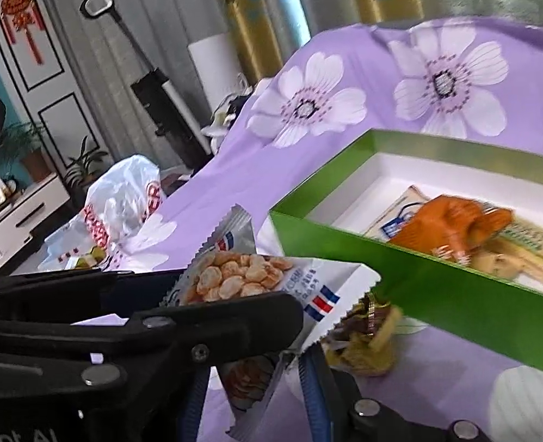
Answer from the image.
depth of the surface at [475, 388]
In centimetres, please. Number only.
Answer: 17.5
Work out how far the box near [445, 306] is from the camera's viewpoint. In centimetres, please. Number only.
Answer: 20.8
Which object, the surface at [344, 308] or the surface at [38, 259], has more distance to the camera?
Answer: surface at [38, 259]
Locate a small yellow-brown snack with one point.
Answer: [364, 345]
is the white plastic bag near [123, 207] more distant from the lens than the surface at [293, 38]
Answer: no
